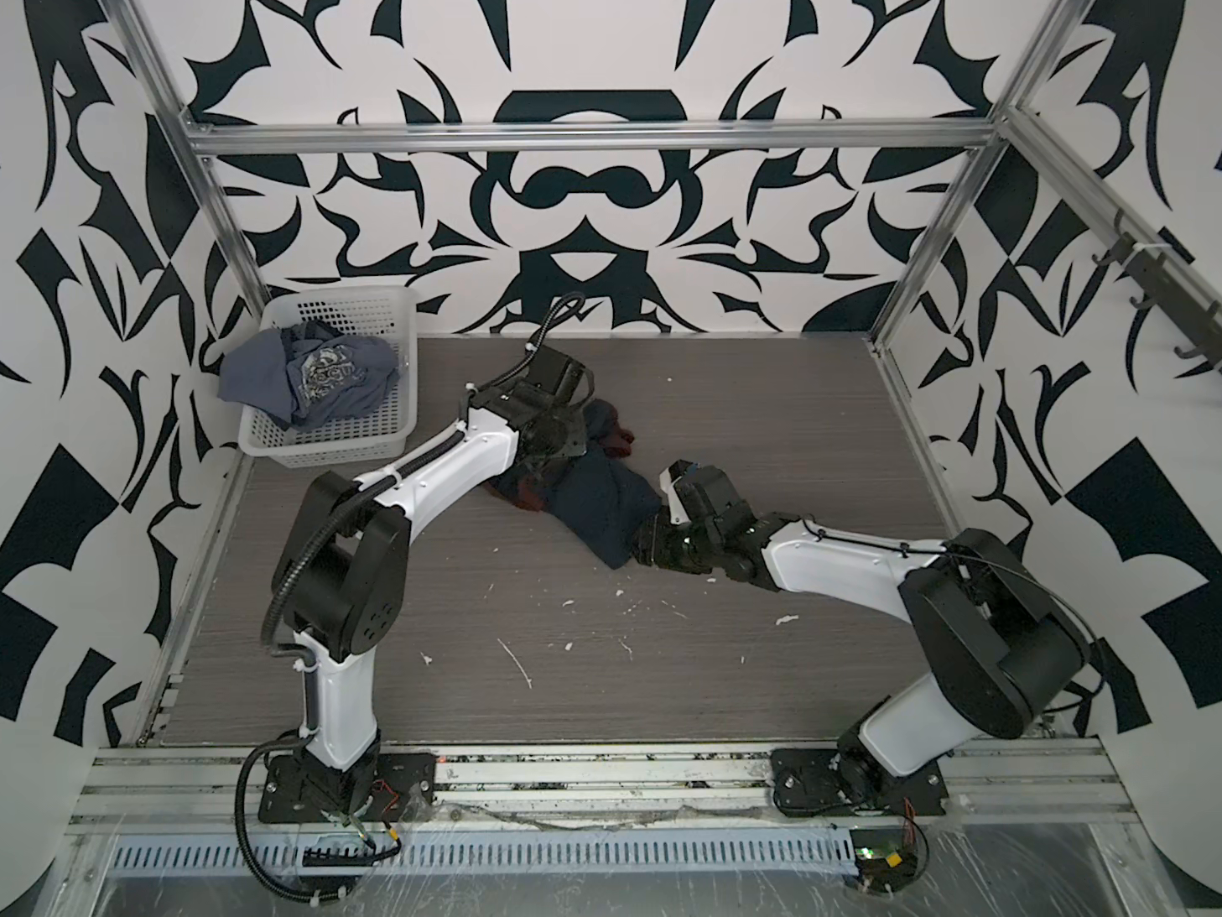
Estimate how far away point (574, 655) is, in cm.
86.0
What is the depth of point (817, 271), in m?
1.170
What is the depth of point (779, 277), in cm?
119.2
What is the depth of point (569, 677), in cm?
84.5
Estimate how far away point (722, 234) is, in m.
1.109
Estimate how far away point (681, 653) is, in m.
0.862
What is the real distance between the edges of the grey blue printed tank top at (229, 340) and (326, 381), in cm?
16.8
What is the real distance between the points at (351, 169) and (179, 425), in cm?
47.7
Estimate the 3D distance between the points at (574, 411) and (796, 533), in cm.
32.1
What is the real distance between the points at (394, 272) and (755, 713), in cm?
92.0
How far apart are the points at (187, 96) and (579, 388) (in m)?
0.720
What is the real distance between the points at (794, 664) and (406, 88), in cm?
96.7
